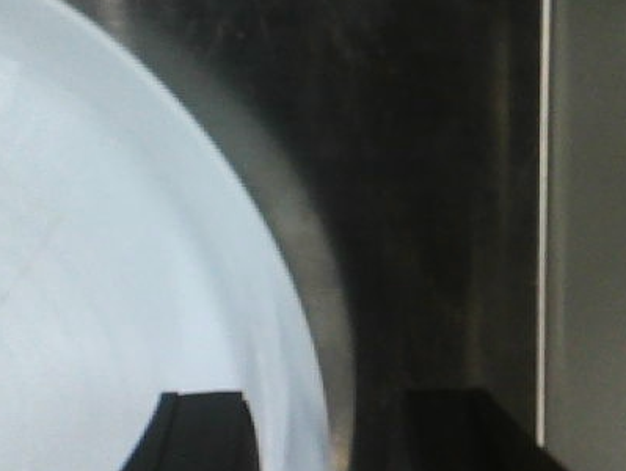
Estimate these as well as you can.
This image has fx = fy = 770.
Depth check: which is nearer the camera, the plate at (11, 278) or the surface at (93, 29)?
the surface at (93, 29)

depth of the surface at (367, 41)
13.8 centimeters

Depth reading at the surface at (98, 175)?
14.4 centimeters

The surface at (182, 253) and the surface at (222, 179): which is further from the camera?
the surface at (182, 253)

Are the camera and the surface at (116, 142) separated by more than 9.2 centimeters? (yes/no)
yes

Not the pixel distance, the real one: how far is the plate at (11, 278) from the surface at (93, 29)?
5.5 centimeters

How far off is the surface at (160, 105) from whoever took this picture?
12.2 centimeters

